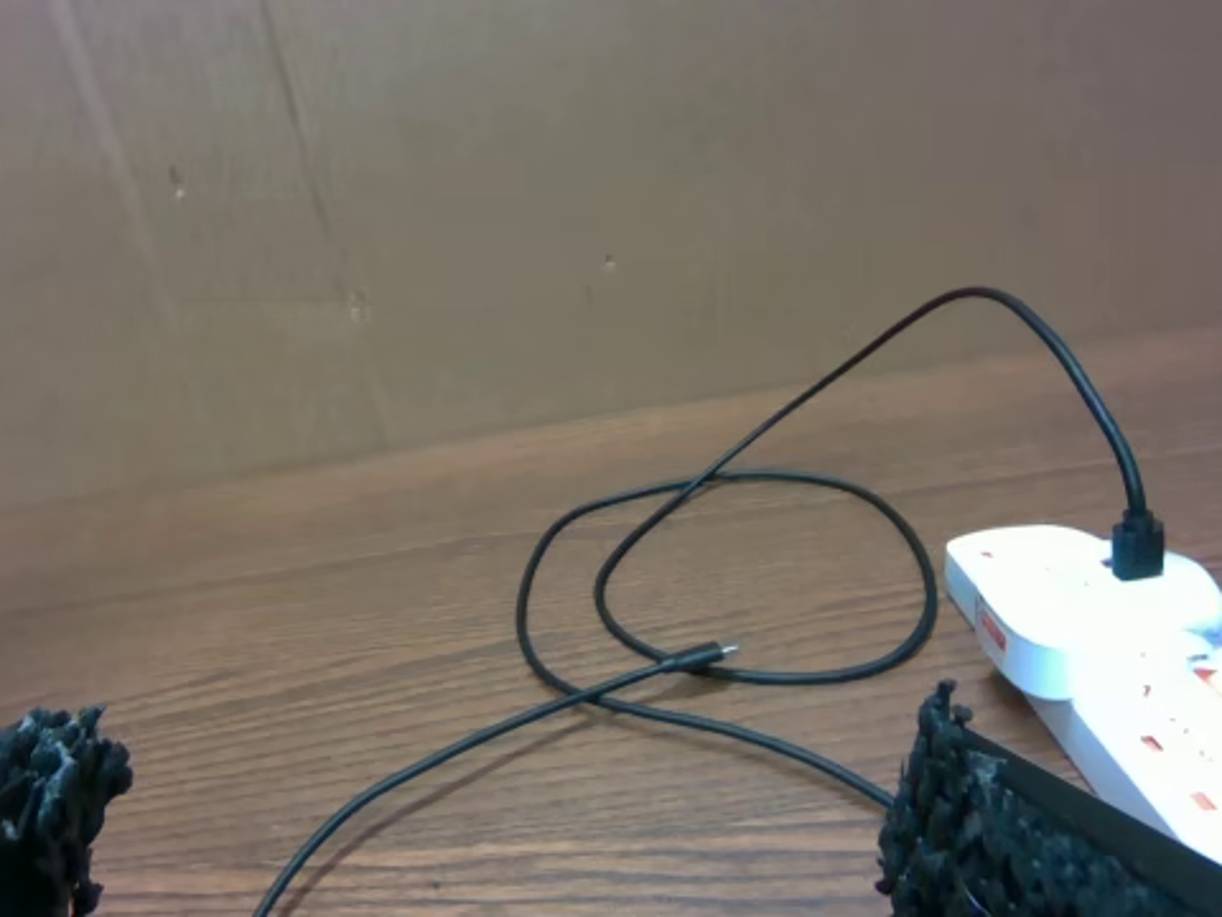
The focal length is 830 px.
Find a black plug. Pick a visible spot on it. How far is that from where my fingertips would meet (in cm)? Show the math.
Where the fingertips would meet: at (504, 758), depth ≈ 9.5 cm
Black plug: at (1139, 531), depth ≈ 27.2 cm
Ahead = object depth - fingertip depth = 27.2 - 9.5 = 17.7 cm
Right of the fingertips ≈ 21.1 cm
Down from the fingertips ≈ -1.0 cm
Straight-line distance = sqrt(ahead^2 + right^2 + down^2) = sqrt(17.7^2 + 21.1^2 + (-1.0)^2) = 27.6 cm
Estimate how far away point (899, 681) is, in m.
0.333
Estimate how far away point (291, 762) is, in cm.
36.5
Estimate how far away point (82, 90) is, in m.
0.565
